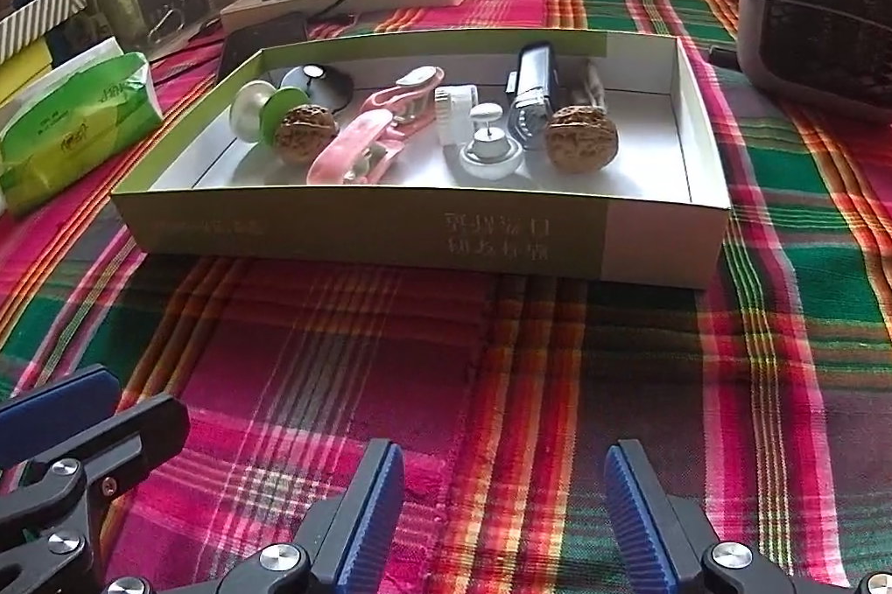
Query: Estimate depth: the walnut at (583, 139).
Result: 20.1 centimetres
Query: Measure the width of the walnut at (583, 139) from the image.
Result: 2.9 centimetres
